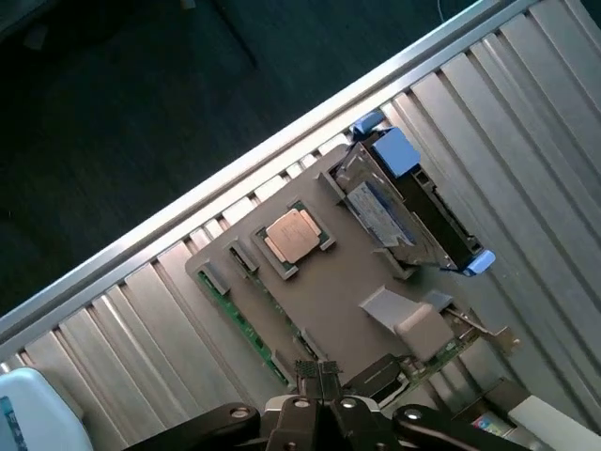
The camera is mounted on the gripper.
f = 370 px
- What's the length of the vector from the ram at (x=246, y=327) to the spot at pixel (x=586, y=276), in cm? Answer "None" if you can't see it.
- 36.4 centimetres
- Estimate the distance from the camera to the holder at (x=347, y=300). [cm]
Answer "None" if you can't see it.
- 37.3 centimetres
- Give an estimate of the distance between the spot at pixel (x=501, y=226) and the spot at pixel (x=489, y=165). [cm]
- 6.7 centimetres
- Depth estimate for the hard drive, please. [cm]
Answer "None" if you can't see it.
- 24.2 centimetres
